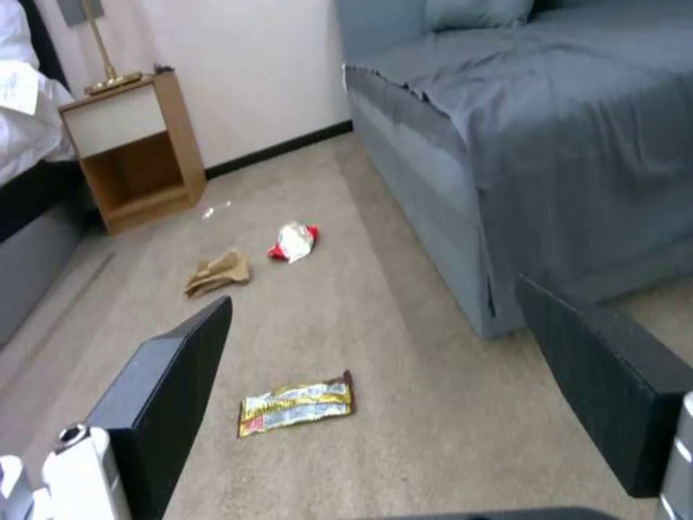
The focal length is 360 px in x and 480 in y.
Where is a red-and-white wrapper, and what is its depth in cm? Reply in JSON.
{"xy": [297, 239], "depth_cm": 103.2}
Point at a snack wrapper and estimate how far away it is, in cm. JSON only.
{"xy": [285, 406], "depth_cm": 60.2}
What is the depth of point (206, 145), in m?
1.861
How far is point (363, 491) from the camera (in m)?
0.483
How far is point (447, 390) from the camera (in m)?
0.572
